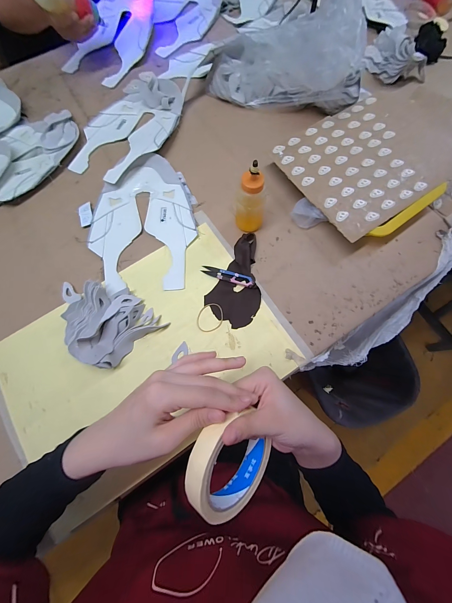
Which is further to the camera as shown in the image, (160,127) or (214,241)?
(160,127)

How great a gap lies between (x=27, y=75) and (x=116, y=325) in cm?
67.4

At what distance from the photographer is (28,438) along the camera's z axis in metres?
0.363

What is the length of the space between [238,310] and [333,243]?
22.0 cm

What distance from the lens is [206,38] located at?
0.606 m

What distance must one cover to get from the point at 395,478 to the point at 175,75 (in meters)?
1.511

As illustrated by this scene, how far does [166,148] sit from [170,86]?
0.522ft

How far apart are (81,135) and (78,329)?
435 mm

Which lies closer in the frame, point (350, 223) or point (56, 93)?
point (350, 223)

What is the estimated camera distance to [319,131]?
0.471 meters

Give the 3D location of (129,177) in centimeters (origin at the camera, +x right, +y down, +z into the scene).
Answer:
(-19.4, -24.8, 48.1)

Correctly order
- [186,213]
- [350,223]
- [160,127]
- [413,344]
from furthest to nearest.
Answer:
[413,344]
[160,127]
[186,213]
[350,223]

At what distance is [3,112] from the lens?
52.3cm

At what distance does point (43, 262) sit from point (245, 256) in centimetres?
37.5

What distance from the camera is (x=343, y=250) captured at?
0.443 metres

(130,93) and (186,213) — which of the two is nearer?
(186,213)

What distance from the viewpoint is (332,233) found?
452mm

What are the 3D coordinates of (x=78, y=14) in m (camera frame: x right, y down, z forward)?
(-0.292, -0.569, 0.477)

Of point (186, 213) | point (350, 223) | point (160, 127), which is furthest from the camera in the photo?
point (160, 127)

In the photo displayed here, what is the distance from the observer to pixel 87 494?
1.141 ft

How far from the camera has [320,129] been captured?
47.3 centimetres

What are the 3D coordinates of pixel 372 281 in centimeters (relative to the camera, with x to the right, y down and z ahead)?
(25.9, -3.5, 42.6)

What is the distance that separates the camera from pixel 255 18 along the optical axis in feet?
2.192
